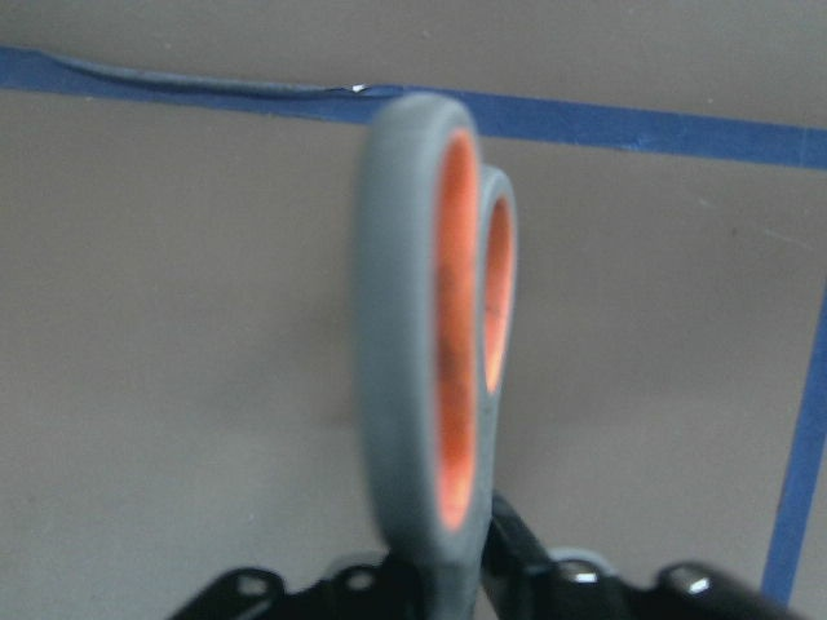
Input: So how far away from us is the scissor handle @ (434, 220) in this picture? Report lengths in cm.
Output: 13.0
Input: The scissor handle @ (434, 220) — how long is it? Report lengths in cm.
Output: 10.7
